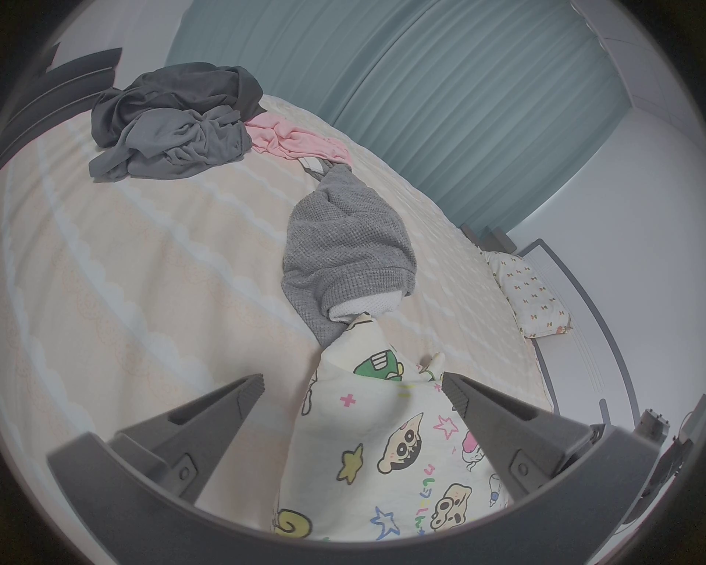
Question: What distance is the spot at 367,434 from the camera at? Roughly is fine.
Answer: 9 centimeters.

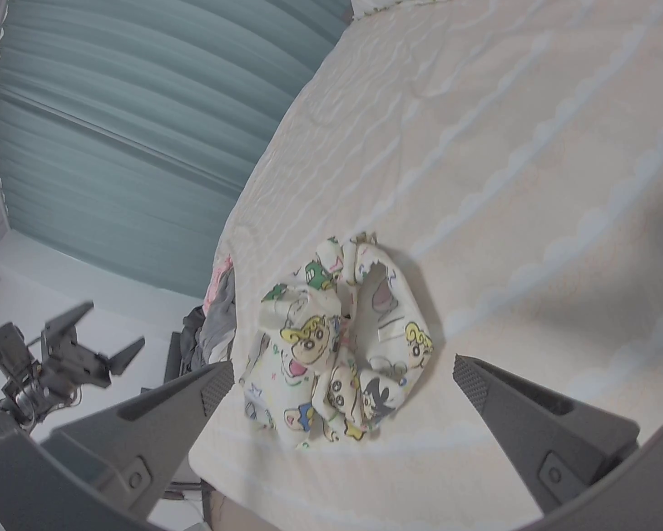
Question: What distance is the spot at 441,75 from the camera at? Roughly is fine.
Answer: 22 centimeters.

